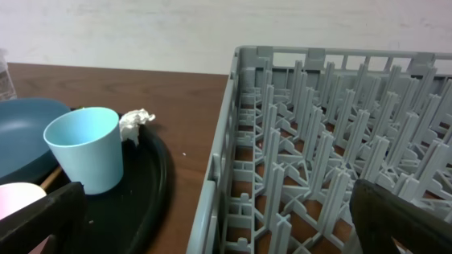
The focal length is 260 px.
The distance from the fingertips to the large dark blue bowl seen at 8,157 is 0.400 metres.
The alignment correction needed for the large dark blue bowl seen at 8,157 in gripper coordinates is 0.297 metres left and 0.143 metres down.
